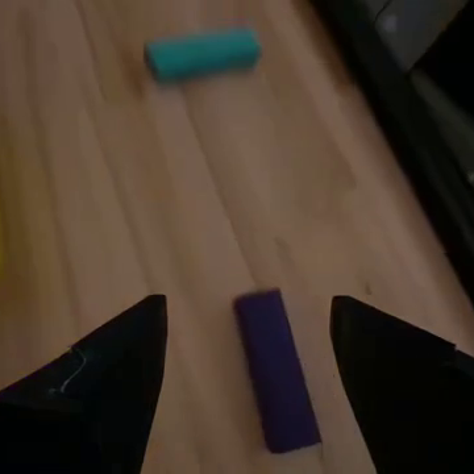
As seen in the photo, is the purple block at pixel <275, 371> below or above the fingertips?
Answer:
Below
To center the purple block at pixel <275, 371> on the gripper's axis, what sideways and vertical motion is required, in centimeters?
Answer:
2.1 centimeters to the right, 7.8 centimeters down
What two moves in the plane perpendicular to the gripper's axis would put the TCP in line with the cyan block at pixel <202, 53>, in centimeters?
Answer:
1.6 centimeters to the left, 7.1 centimeters up
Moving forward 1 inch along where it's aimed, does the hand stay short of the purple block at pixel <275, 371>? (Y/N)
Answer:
Y
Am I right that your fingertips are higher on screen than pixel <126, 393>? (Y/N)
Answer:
Y
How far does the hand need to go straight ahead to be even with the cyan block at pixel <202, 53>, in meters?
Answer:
Approx. 0.207 meters
